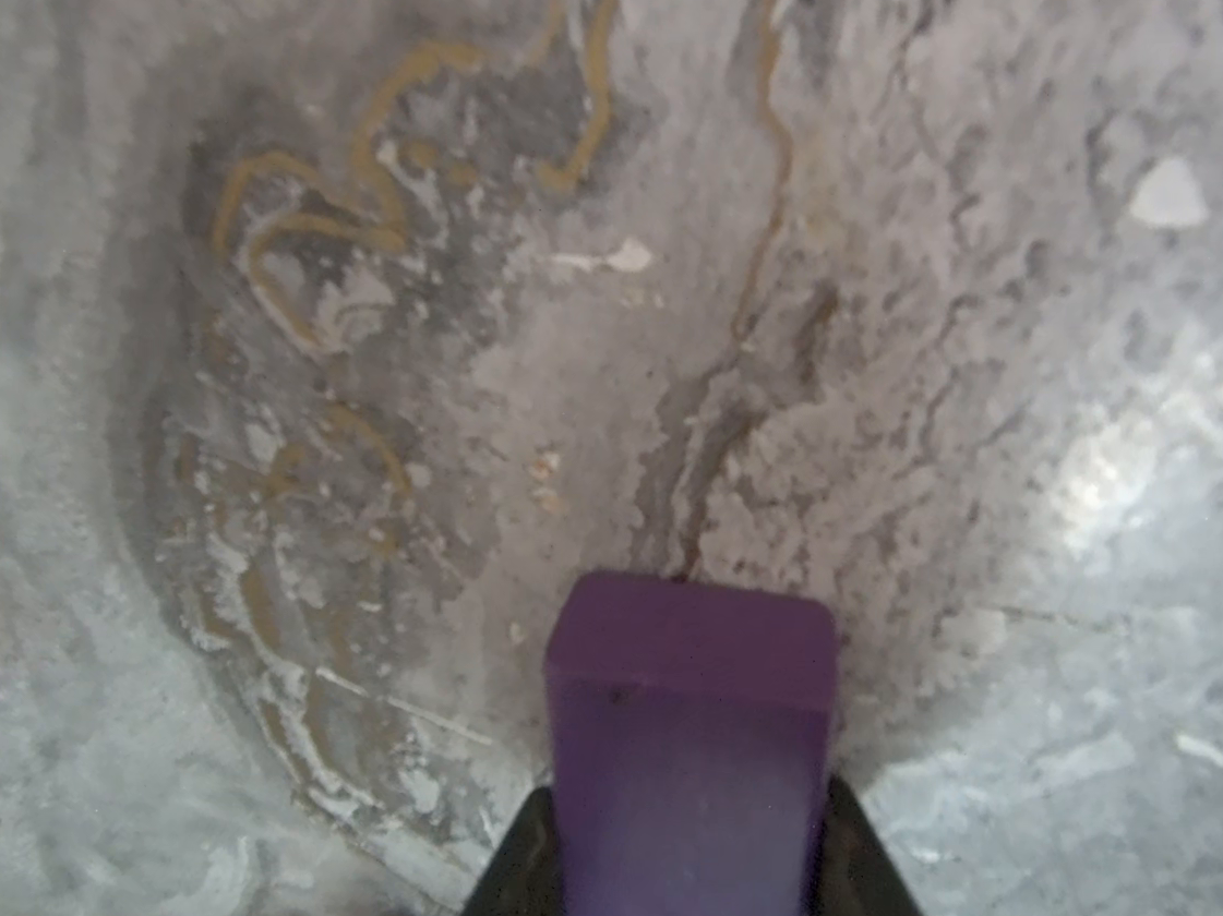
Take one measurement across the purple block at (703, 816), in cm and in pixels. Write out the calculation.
Real size: about 2.9 cm
Edge pixels: (555, 797), (816, 831)
Size in the image = sqrt((816 - 555)^2 + (831 - 797)^2) = 263 px
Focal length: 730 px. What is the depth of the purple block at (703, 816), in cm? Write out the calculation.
Distance = focal length * real size / size in the image = 730 * 2.9 / 263 = 8.0 cm
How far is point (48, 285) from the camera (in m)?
0.09
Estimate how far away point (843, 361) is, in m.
0.07
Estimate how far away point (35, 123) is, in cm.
7.9
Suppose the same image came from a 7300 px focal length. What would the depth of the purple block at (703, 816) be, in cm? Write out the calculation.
Distance = focal length * real size / size in the image = 7300 * 2.9 / 263 = 80.5 cm
